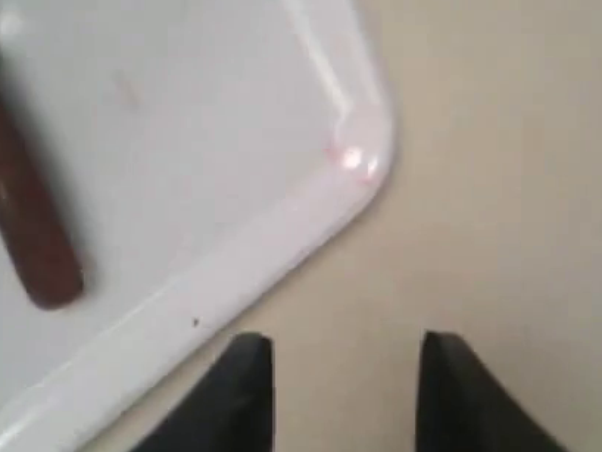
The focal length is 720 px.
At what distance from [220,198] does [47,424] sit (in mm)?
84

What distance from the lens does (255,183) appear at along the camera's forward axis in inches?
9.59

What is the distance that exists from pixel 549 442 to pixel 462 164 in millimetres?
222

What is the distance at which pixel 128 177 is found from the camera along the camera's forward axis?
22.1 cm

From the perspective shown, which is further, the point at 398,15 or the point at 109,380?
the point at 398,15

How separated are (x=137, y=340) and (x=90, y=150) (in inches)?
2.44

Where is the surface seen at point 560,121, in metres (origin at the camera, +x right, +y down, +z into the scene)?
(0.117, -0.047, 0.320)

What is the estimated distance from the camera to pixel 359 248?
0.277m

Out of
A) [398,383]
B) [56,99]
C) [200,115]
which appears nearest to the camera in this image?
[56,99]

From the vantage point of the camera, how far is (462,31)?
276mm

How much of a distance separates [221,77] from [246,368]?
0.142m

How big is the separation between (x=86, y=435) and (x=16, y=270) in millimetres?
58

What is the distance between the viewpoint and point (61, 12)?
19.7cm

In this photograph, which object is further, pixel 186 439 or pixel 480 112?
pixel 480 112

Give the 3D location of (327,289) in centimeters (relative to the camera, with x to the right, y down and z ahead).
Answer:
(1.0, 2.4, 27.4)

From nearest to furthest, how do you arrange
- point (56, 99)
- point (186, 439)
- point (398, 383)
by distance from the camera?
point (186, 439) → point (56, 99) → point (398, 383)

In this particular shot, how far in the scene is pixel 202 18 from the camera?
8.56 inches

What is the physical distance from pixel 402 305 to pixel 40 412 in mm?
139

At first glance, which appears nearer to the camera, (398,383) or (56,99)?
(56,99)

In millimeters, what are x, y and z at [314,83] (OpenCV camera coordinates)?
(4, -48, 244)

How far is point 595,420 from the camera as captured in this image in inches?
15.21

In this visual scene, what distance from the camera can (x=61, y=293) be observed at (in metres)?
0.211

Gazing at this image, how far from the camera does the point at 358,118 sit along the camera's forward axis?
0.253m
